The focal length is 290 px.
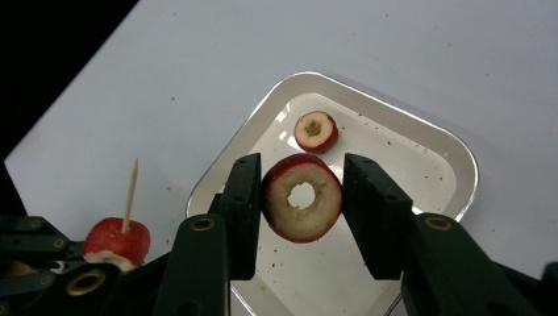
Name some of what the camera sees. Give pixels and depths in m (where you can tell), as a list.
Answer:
- cored fruit ring [290,220]
- tray [459,163]: 0.156 m

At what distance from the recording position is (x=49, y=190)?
0.34 meters

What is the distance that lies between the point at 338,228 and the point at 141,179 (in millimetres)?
197

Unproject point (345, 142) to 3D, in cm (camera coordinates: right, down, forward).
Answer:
(4.6, -1.0, 19.8)

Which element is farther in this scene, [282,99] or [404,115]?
[282,99]

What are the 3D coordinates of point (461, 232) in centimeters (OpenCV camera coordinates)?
(4.1, 1.7, 6.4)

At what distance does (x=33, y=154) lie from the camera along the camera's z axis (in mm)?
383

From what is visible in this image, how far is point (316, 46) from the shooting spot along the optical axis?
24.5 cm

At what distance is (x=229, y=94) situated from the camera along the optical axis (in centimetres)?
26.8

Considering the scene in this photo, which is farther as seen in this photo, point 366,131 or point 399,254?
point 366,131

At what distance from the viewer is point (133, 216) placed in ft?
0.86

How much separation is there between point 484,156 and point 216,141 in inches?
7.71

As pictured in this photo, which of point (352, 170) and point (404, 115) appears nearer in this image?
point (352, 170)

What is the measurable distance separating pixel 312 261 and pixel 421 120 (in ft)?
0.35

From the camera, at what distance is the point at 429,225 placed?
0.07 metres

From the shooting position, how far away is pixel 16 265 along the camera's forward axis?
17.7 centimetres

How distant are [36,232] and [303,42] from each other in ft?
0.79

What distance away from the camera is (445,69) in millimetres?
190
